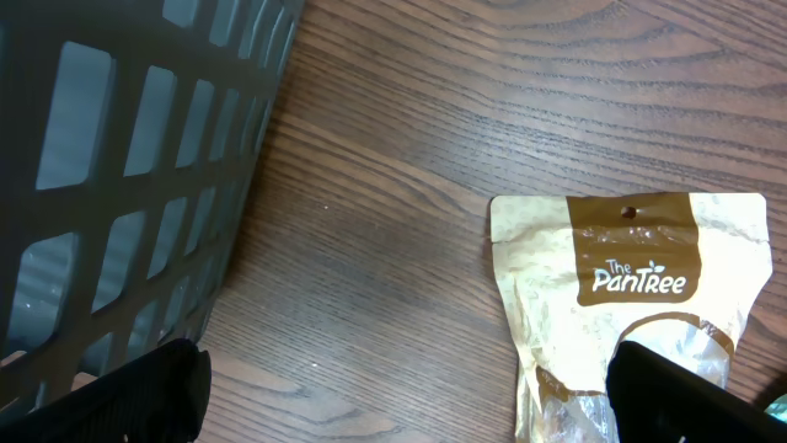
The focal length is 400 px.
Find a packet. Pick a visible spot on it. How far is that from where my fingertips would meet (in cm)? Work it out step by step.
Where the fingertips would meet: pixel (391, 364), depth ≈ 9.5 cm
Packet: pixel (641, 268), depth ≈ 21.7 cm
Forward = object depth − fingertip depth = 21.7 − 9.5 = 12.2 cm
Right of the fingertips ≈ 13.5 cm
Down from the fingertips ≈ -0.9 cm
Straight-line distance = √(forward² + right² + down²) = √(12.2² + 13.5² + (-0.9)²) = 18.2 cm
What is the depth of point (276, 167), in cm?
24.0
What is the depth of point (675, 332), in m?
0.228
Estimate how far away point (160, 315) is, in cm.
14.3
